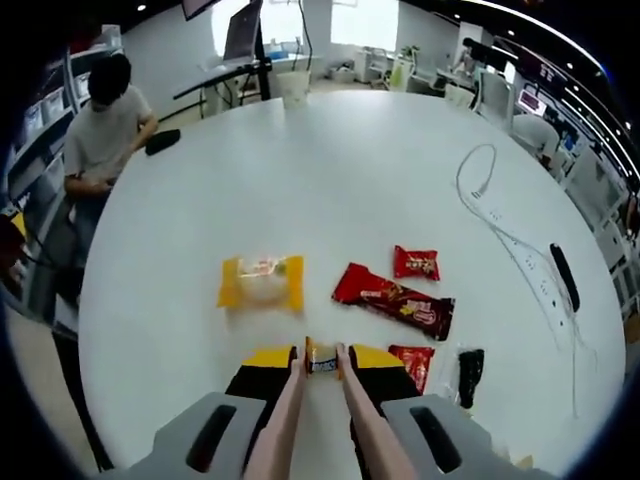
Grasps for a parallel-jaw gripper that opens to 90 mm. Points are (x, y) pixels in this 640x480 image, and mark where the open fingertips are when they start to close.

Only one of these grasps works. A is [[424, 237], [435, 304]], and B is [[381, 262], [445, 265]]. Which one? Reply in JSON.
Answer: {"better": "B", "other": "blocked"}

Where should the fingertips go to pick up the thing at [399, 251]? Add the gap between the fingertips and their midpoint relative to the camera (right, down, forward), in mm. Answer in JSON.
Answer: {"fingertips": [[381, 245], [447, 283]], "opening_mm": 72, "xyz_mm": [83, 15, 177]}

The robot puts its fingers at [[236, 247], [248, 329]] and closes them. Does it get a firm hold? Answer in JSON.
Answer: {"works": true}

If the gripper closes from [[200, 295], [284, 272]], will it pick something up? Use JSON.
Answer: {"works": false, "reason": "finger_hits_object"}

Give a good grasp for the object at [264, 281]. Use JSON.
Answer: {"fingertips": [[257, 245], [258, 333]]}

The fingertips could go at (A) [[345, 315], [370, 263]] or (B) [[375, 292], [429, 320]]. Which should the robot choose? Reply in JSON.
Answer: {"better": "A", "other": "too_narrow"}

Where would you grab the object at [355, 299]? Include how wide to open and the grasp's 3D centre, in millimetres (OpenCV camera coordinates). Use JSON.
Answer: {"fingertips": [[383, 324], [404, 283]], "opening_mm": 40, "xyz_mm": [57, 44, 157]}

